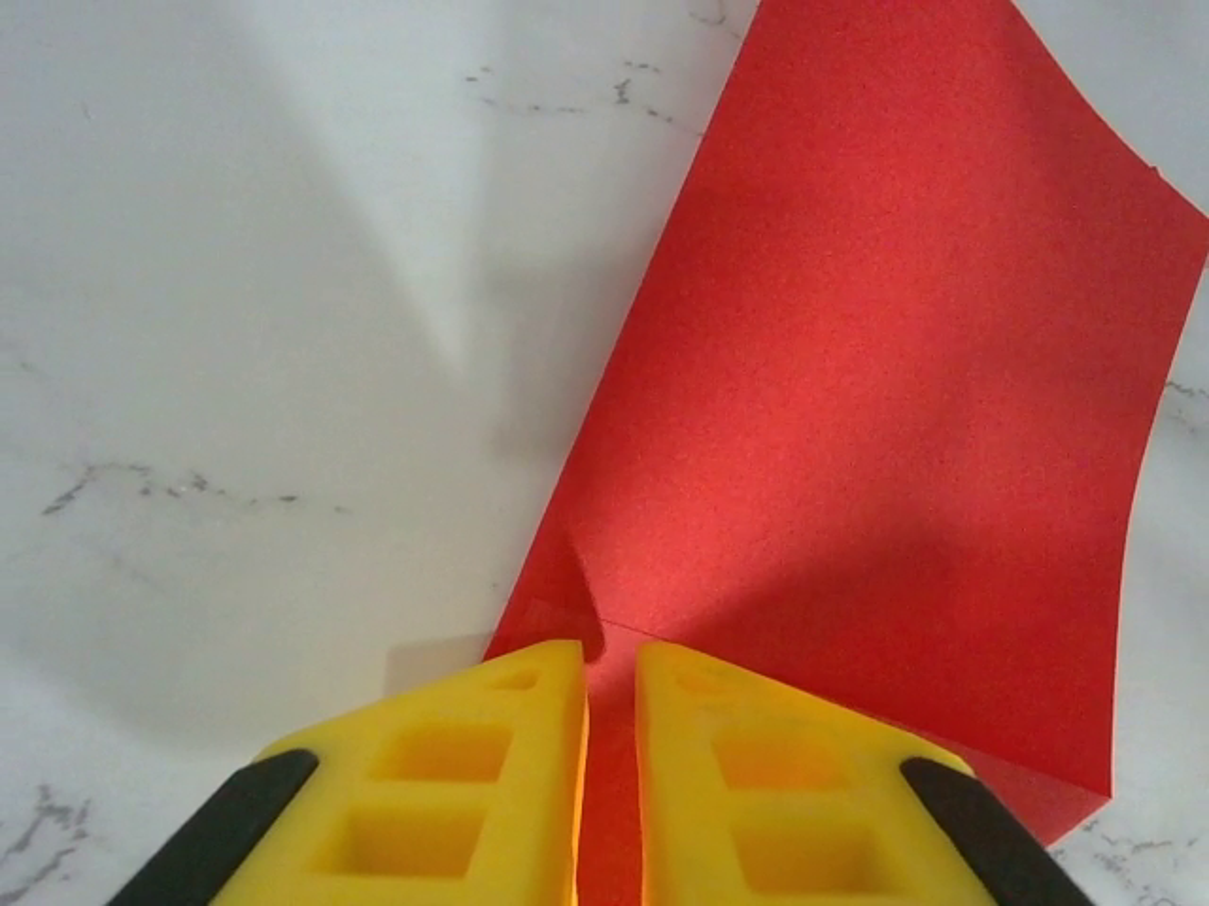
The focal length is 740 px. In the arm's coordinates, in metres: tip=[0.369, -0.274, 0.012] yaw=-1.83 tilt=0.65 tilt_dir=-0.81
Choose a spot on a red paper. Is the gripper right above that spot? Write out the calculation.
Red paper: at (851, 476)
Where the gripper would land: (609, 680)
Offset right in the image ≈ 0.035 m
Offset up in the image ≈ 0.027 m
Image right, in the arm's axes = (cos(yaw), sin(yaw)) = (cos(-1.83), sin(-1.83)) = (-0.256, -0.967)
Image up, in the arm's axes = (-sin(yaw), cos(yaw)) = (0.967, -0.256)
Move = offset right × image right + offset up × image up = 0.035 × (-0.256, -0.967) + 0.027 × (0.967, -0.256) = (0.017, -0.041) m
Goal = tip + move = (0.369, -0.274) + (0.017, -0.041) = (0.386, -0.315) m
Length of the move = √(0.017² + (-0.041)²) = 0.044 m
Lined up (within 0.02 m)? 0.044 ≥ 0.02, so no
